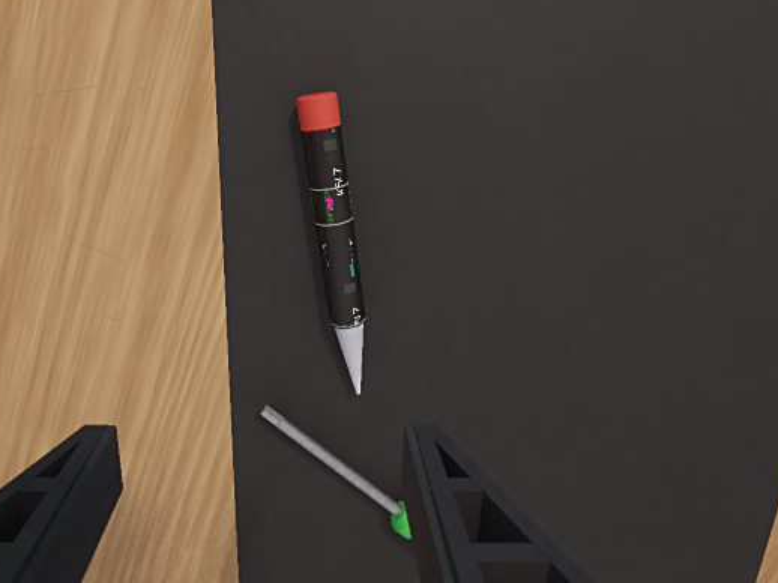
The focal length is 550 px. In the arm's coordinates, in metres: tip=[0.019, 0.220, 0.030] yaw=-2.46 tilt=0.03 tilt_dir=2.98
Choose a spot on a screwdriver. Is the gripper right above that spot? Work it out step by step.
Screwdriver: at (343, 469)
Going straight down, the gripper lands at: (283, 244)
Gap right in the picture ≈ 0.026 m
Gap up in the picture ≈ -0.103 m
Picture right, in the arm's axes = (cos(yaw), sin(yaw)) = (cos(-2.46), sin(-2.46)) = (-0.777, -0.630)
Picture up, in the arm's axes = (-sin(yaw), cos(yaw)) = (0.630, -0.777)
Move = gap right × picture right + gap up × picture up = 0.026 × (-0.777, -0.630) + (-0.103) × (0.630, -0.777) = (-0.085, 0.064) m
Target = tip + move = (0.019, 0.220) + (-0.085, 0.064) = (-0.066, 0.284) m
Length of the move = √((-0.085)² + 0.064²) = 0.106 m
Lined up (within 0.02 m)? 0.106 ≥ 0.02, so no
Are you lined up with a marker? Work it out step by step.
Marker: at (334, 223)
Going straight down, the gripper lands at: (283, 244)
Gap right in the picture ≈ 0.020 m
Gap up in the picture ≈ 0.013 m
Picture right, in the arm's axes = (cos(yaw), sin(yaw)) = (cos(-2.46), sin(-2.46)) = (-0.777, -0.630)
Picture up, in the arm's axes = (-sin(yaw), cos(yaw)) = (0.630, -0.777)
Move = gap right × picture right + gap up × picture up = 0.020 × (-0.777, -0.630) + 0.013 × (0.630, -0.777) = (-0.007, -0.023) m
Target = tip + move = (0.019, 0.220) + (-0.007, -0.023) = (0.012, 0.197) m
Length of the move = √((-0.007)² + (-0.023)²) = 0.024 m
Lined up (within 0.02 m)? 0.024 ≥ 0.02, so no
